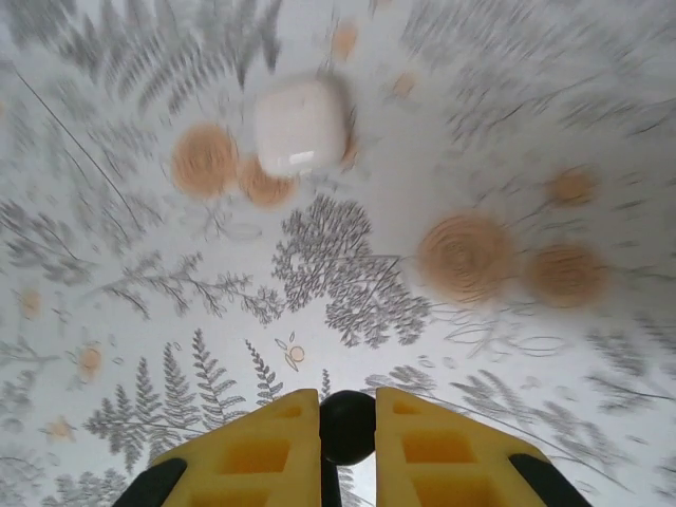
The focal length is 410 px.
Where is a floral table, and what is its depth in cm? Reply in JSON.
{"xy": [475, 127], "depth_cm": 19.0}
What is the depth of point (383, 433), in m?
0.07
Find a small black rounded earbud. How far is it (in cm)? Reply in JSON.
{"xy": [348, 428], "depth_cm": 8.4}
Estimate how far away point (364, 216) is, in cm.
20.0
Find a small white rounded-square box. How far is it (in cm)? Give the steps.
Position in the image: (301, 127)
Opposite edges: (253, 137), (352, 110)
Size in the image = sqrt((352 - 253)^2 + (137 - 110)^2) = 103 px
Actual size: about 5.1 cm
Distance from the camera = focal length * actual size / size in the image = 410 * 5.1 / 103 = 20.3 cm
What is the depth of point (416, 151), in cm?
19.6
